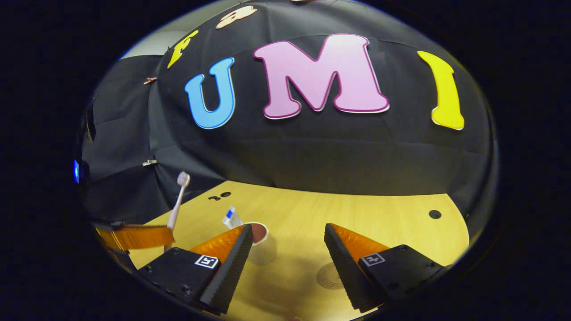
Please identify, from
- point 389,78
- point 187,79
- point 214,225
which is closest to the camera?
point 389,78

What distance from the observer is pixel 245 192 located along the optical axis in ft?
1.97

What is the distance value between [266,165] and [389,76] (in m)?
0.55

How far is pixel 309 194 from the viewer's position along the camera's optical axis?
537 millimetres

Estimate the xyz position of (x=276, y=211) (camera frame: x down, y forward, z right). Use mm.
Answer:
(175, 458, -31)

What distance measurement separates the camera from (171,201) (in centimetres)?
71.8

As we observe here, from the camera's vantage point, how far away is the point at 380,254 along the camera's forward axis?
0.06 meters

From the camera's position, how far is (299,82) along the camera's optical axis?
0.34 meters

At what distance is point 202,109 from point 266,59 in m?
0.36

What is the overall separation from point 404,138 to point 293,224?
43.3 centimetres

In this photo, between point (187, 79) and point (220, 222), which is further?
point (187, 79)

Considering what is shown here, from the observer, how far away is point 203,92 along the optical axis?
0.46 meters

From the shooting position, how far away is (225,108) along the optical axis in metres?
0.47

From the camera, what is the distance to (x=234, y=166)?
64.1 cm

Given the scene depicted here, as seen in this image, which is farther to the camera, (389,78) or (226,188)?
(226,188)

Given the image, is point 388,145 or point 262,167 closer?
point 388,145

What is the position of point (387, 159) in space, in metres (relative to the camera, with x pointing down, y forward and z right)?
(-0.019, 0.358, 0.307)

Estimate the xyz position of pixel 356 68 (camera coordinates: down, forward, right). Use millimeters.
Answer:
(-283, 261, 184)

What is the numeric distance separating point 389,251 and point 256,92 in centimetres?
50.0

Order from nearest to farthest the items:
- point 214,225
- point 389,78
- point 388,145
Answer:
point 389,78
point 388,145
point 214,225

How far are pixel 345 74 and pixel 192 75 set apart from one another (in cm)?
63.0

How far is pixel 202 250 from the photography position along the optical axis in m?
0.08

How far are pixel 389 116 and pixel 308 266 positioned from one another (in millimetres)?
465
